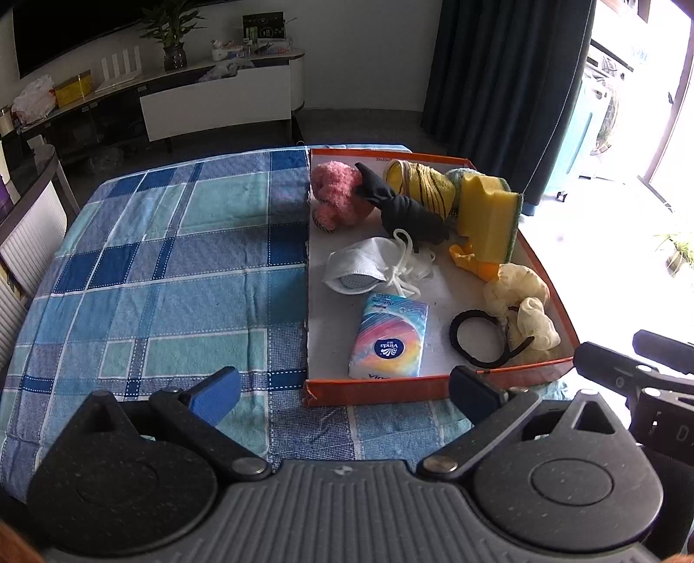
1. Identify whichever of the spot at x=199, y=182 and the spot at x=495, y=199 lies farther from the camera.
spot at x=199, y=182
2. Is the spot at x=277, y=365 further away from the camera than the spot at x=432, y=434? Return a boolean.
True
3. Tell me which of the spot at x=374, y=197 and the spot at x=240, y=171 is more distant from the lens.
spot at x=240, y=171
